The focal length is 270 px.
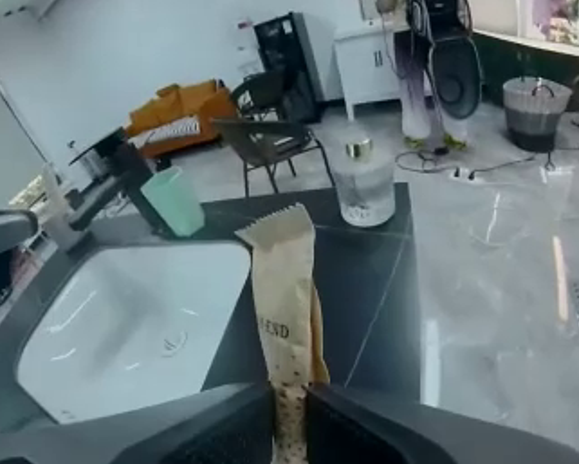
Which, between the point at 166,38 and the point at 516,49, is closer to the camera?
the point at 516,49

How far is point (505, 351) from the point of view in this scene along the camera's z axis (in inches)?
29.40

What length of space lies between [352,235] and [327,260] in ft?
0.14

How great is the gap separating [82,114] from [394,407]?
196.27 inches

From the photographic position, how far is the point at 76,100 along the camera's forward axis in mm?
3326

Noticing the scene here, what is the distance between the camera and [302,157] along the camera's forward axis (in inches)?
85.21

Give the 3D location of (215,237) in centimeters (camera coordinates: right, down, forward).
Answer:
(-10.9, 0.7, 39.4)

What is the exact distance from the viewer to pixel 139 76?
304.2 centimetres

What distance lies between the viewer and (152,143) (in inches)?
120.07

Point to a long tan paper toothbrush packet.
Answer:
(282, 306)

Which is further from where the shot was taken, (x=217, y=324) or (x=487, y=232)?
(x=487, y=232)

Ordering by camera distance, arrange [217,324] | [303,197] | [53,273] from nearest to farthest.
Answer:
1. [217,324]
2. [303,197]
3. [53,273]

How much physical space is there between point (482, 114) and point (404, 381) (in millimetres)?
2536

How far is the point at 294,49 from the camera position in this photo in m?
2.22

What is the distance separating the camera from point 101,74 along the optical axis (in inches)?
121.34

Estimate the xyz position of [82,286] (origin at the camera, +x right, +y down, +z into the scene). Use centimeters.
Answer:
(-41.7, 10.3, 46.8)

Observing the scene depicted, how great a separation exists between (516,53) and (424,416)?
2.63 m

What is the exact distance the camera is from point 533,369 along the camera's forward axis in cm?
66.5
